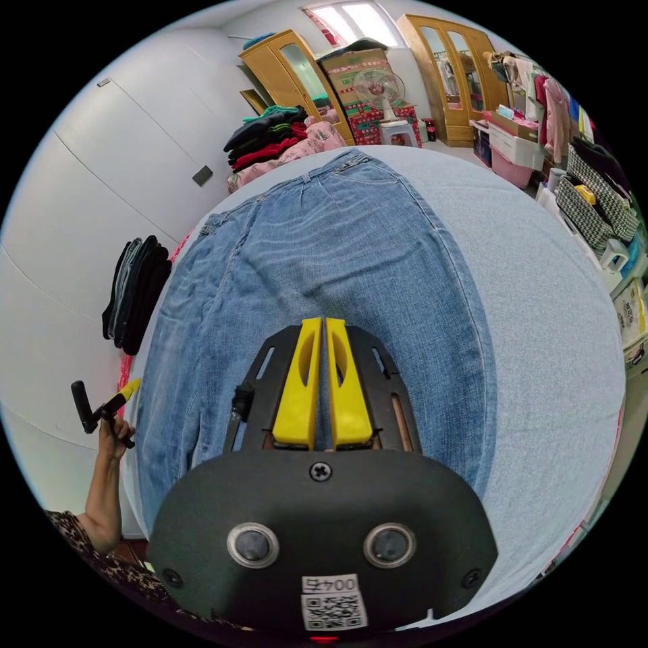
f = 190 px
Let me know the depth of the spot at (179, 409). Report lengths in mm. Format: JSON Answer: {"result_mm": 225}
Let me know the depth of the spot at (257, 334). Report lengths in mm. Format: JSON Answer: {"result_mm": 193}
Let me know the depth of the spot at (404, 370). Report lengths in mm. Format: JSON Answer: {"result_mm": 127}
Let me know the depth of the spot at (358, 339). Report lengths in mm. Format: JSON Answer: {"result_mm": 100}
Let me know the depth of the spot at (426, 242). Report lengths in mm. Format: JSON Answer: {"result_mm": 153}
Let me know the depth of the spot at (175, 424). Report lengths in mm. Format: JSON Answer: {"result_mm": 220}
